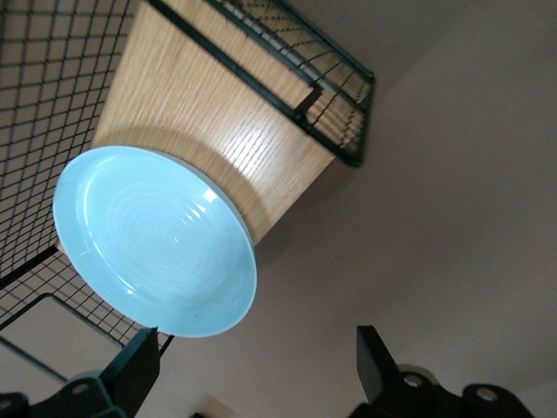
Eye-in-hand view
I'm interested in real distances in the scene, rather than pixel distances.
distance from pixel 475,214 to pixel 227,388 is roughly 58.1 centimetres
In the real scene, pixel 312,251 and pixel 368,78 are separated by 23.1 centimetres, point to point.
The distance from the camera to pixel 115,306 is 32.9 centimetres.
